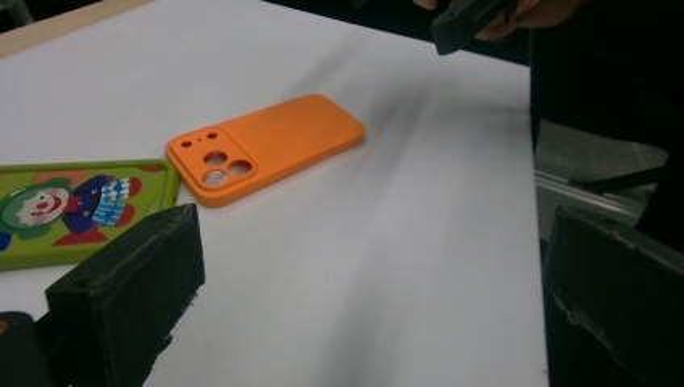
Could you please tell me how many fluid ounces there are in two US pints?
There are 32 US fluid ounces in two US pints.

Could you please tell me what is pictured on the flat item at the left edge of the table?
It has a cartoon clown printed on it.

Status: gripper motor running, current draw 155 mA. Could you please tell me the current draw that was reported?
155 mA

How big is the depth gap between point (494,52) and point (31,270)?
29.2 centimeters, approximately.

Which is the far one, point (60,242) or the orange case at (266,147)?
I think the orange case at (266,147).

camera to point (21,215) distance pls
The depth is 20.4 centimeters.

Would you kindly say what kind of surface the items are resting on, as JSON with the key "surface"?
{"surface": "white tabletop"}

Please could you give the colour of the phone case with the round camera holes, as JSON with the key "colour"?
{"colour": "orange"}

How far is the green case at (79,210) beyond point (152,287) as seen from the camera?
14.4 centimeters farther.

